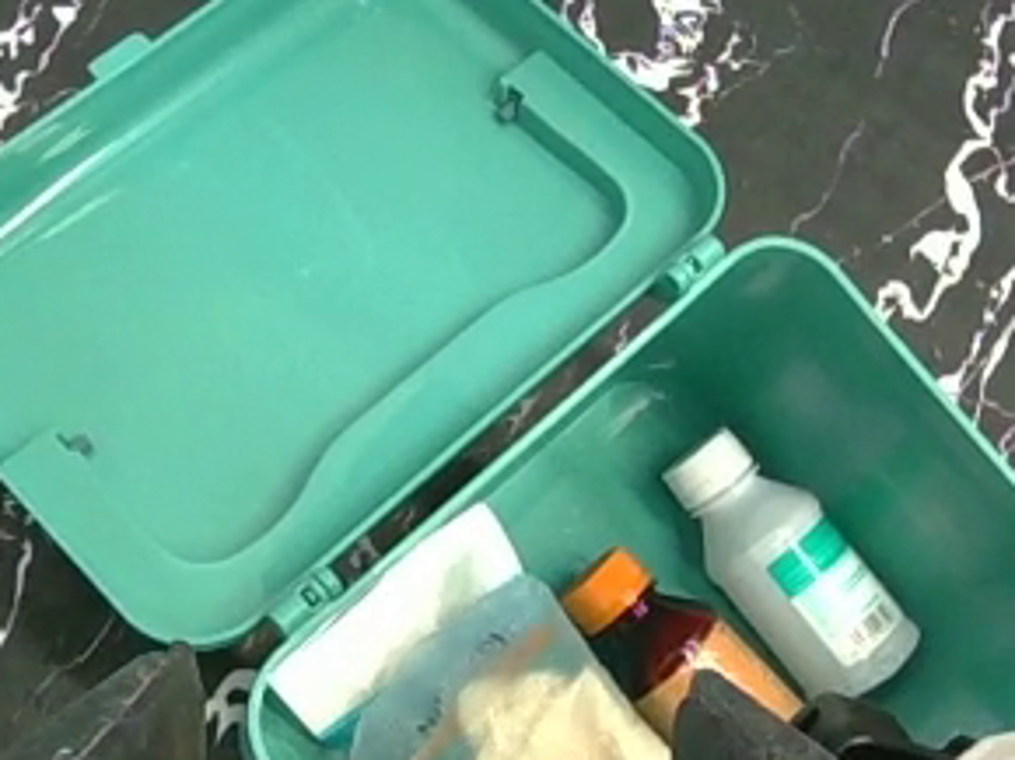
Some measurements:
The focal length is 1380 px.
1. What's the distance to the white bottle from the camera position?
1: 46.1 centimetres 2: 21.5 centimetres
1
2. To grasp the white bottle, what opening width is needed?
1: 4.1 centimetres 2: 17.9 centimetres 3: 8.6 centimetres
1
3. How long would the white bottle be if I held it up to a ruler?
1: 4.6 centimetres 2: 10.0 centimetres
2
